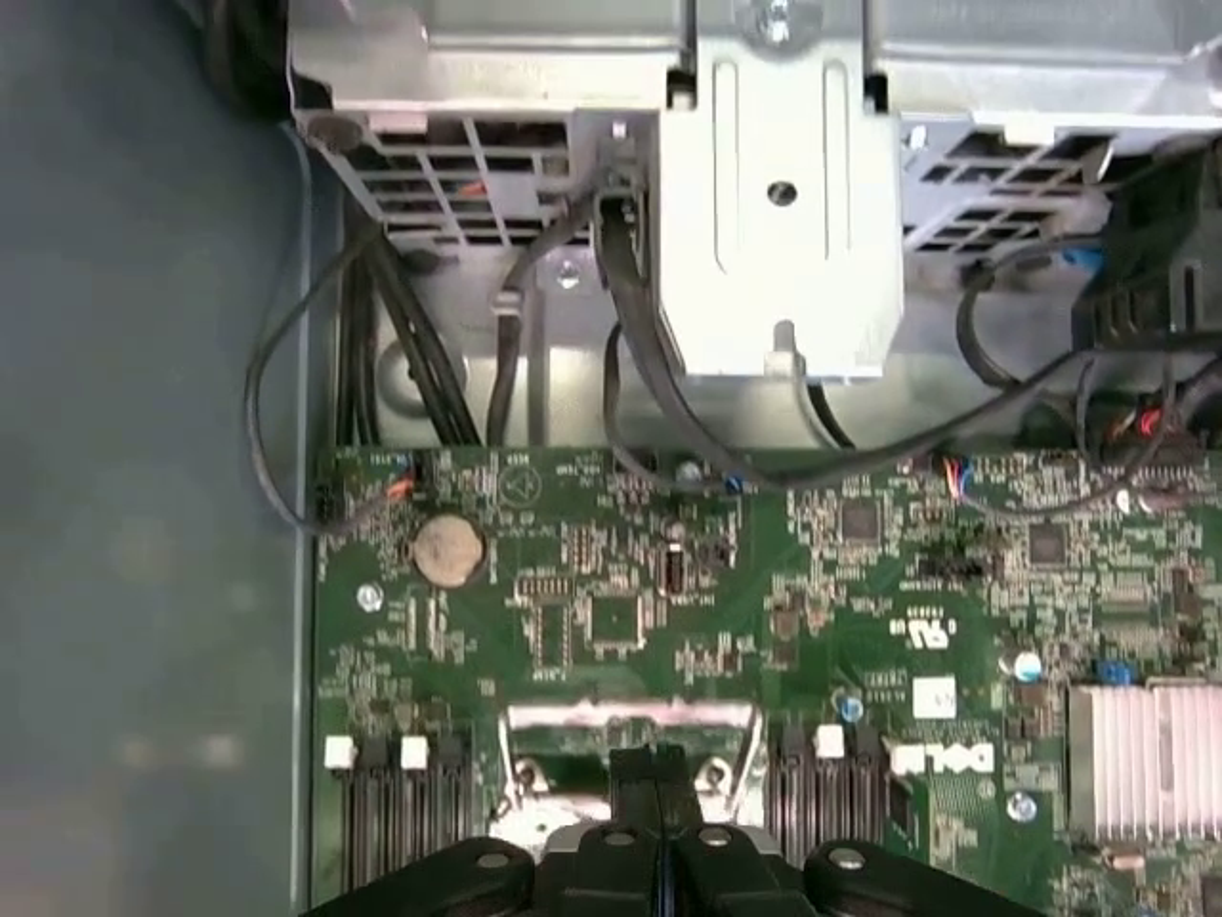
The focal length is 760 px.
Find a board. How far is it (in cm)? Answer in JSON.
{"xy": [881, 616], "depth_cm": 22.7}
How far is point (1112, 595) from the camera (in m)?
0.229
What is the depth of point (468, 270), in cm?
24.4
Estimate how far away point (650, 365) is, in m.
0.158
